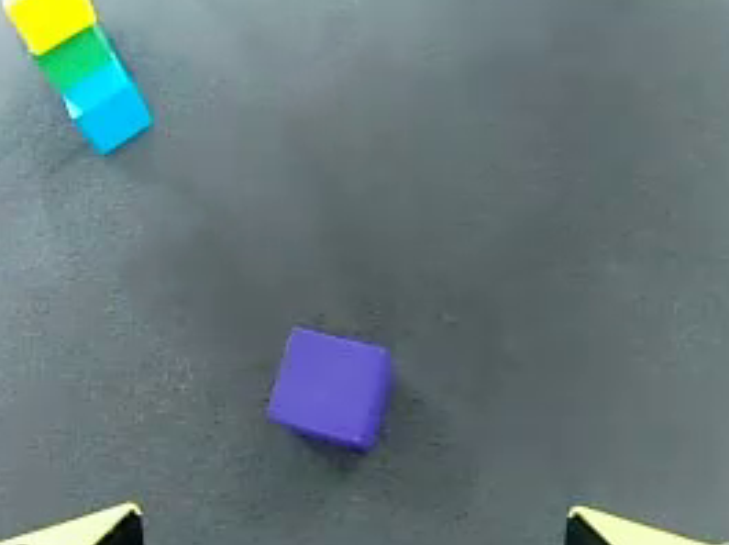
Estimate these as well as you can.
Width of the purple cube greater than 0.58 inches? -> yes
